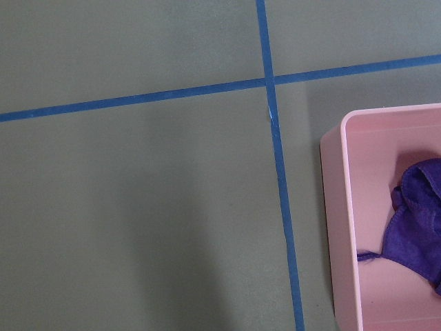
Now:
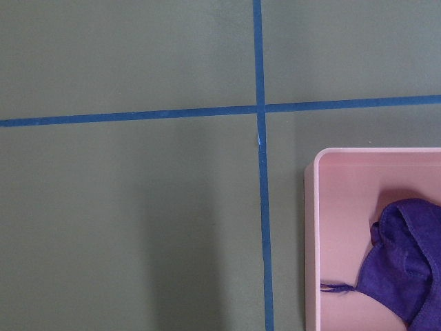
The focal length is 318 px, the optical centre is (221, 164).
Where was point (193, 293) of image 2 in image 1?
[216, 277]
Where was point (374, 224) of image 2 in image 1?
[395, 188]
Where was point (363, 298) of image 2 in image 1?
[388, 264]
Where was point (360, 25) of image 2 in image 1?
out of view
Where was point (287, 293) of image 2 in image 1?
[312, 267]
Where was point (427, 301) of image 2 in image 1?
out of view
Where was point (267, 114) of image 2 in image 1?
[276, 86]
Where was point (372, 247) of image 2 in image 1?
[394, 212]
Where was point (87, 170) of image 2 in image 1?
[92, 161]
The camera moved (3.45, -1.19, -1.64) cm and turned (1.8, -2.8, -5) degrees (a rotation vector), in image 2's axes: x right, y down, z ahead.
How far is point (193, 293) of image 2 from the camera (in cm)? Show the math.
Match in image 1: (216, 277)
Lens distortion: small
Without the rotation = (216, 277) rotated by (-1.8, 2.8, 5) degrees = (221, 288)
Shift in x = 221 - 193 = 28 px
Pixels from centre = 221 - 221 = 0 px
Depth = (focal length * move right - pixels from centre * move ahead) / shift = (318 * 3.45 - 0 * (-1.64)) / 28 = (1097.1 - 0) / 28 = 1097.1 / 28 = 39.2 cm
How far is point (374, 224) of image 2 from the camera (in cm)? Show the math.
Match in image 1: (395, 188)
Lens distortion: small
Without the rotation = (395, 188) rotated by (-1.8, 2.8, 5) degrees = (413, 215)
Shift in x = 413 - 374 = 39 px
Pixels from centre = 413 - 221 = 192 px
Depth = (focal length * move right - pixels from centre * move ahead) / shift = (318 * 3.45 - 192 * (-1.64)) / 39 = (1097.1 - (-314.88)) / 39 = 1411.98 / 39 = 36.2 cm
